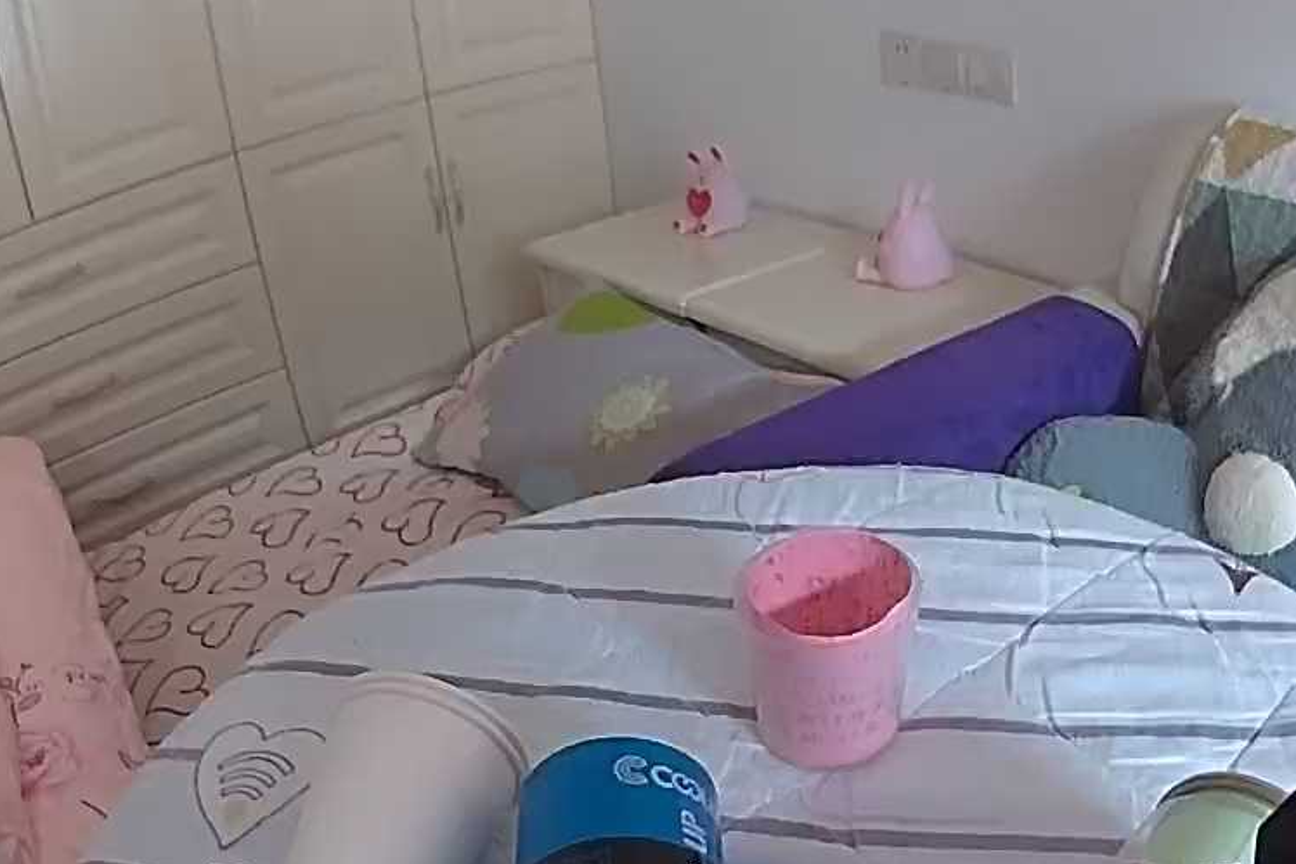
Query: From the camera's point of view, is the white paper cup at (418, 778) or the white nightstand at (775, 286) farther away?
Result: That's the white nightstand.
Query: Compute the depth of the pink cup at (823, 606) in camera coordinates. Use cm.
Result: I'd say 40.6 centimetres.
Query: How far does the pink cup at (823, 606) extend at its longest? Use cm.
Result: Maybe 8.9 centimetres.
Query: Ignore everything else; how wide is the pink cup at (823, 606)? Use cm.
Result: It measures about 5.4 centimetres.
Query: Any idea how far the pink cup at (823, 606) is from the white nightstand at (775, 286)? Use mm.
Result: Best guess: 1199 millimetres.
